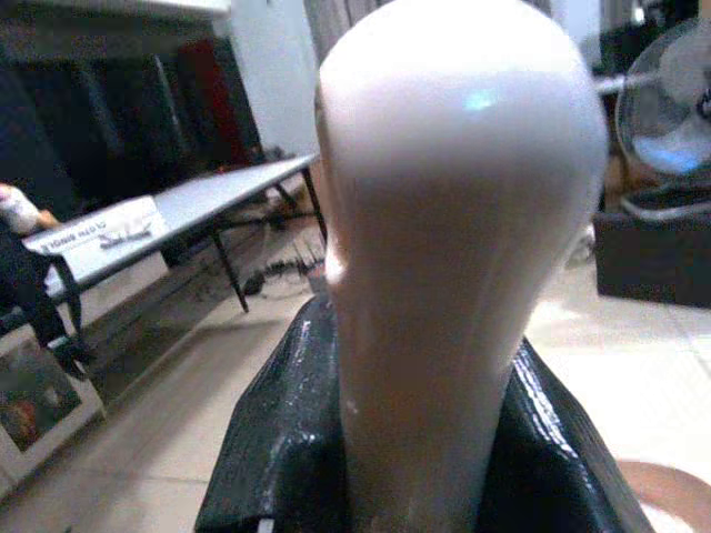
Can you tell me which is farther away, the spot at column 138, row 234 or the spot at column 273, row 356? The spot at column 138, row 234 sits farther back.
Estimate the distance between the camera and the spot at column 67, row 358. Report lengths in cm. Approximately 75.8 centimetres.
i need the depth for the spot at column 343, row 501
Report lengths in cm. 5.7 centimetres, roughly.
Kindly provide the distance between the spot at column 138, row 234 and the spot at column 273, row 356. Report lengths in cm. 105.3 centimetres
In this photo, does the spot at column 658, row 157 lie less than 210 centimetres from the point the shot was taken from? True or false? True
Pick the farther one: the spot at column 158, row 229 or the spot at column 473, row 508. Probably the spot at column 158, row 229.
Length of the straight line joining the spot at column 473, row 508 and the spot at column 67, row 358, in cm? It's about 86.9 centimetres.
